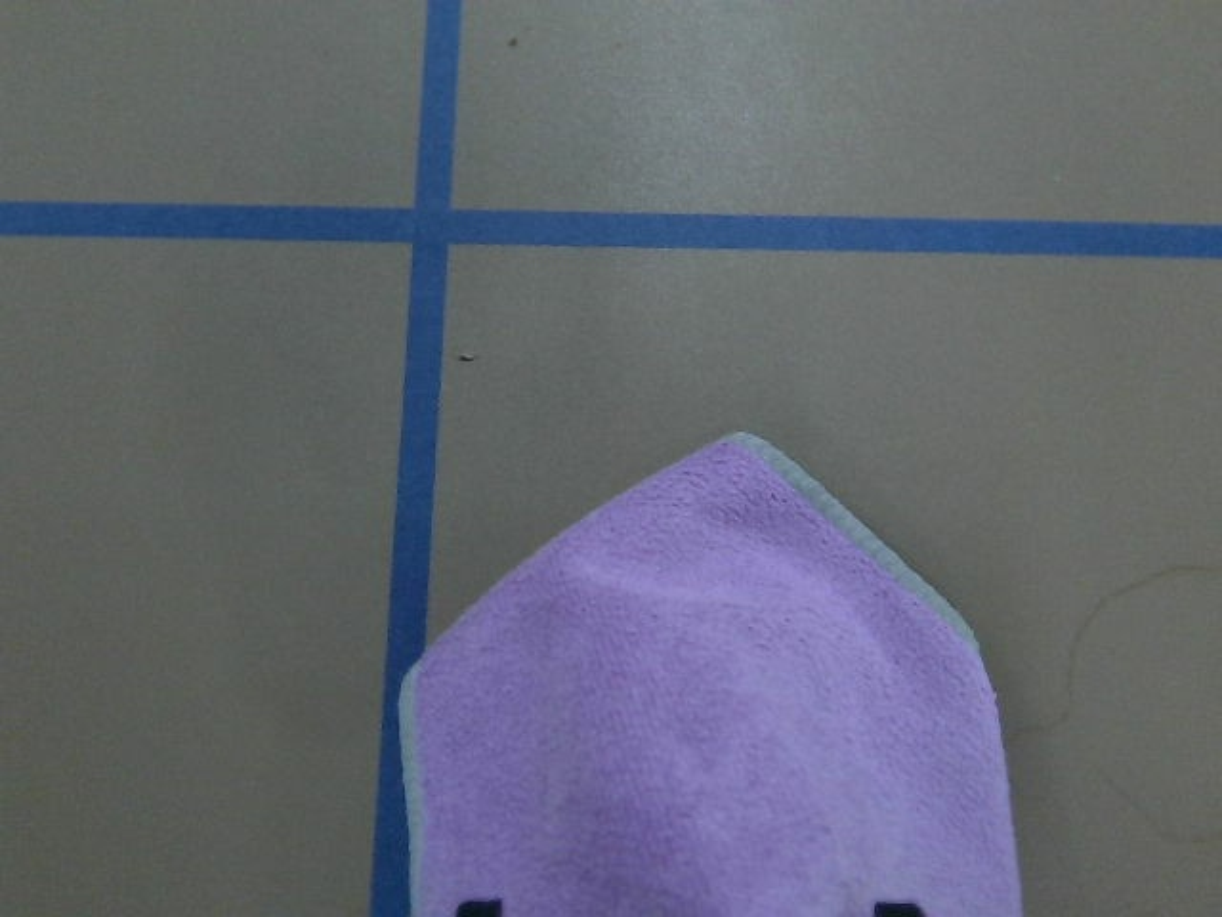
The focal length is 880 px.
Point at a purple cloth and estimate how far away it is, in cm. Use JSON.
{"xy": [701, 711], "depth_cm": 16.9}
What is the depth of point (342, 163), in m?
0.250
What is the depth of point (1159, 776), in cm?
22.8
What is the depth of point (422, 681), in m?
0.217
